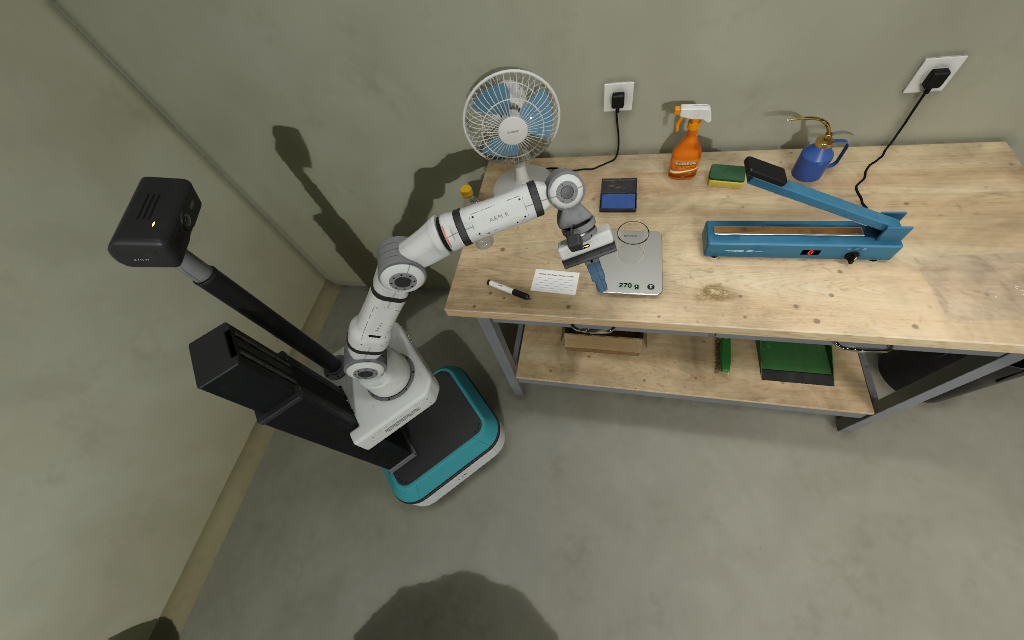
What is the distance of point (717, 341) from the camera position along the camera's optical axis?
1568mm

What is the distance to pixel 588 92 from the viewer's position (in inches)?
44.80

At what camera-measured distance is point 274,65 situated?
1235 mm

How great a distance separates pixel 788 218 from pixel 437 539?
5.644 feet

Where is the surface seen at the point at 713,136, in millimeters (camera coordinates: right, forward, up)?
(628, 1189, 572)

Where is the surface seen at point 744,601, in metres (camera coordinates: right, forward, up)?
(0.824, 1.350, -0.997)

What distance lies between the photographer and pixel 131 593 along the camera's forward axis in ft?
4.884

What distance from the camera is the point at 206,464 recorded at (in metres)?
1.743

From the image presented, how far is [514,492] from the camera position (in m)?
1.660

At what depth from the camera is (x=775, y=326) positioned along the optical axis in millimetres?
906

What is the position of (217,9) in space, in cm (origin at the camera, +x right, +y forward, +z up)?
(-86.1, 111.5, 90.8)

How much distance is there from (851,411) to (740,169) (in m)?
0.979

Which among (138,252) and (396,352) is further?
(396,352)

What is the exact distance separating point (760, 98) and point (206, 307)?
7.303ft

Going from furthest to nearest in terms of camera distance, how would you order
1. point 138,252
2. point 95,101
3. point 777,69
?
1. point 95,101
2. point 777,69
3. point 138,252

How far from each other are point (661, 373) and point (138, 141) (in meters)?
2.191

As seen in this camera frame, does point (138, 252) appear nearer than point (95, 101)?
Yes

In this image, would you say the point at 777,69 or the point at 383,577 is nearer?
the point at 777,69

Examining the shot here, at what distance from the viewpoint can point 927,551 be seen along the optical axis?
52.45 inches

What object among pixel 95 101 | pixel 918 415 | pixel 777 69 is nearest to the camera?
pixel 777 69

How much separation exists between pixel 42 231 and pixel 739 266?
6.826 ft

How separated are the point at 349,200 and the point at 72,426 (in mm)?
1256

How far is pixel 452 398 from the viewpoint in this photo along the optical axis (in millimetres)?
1638
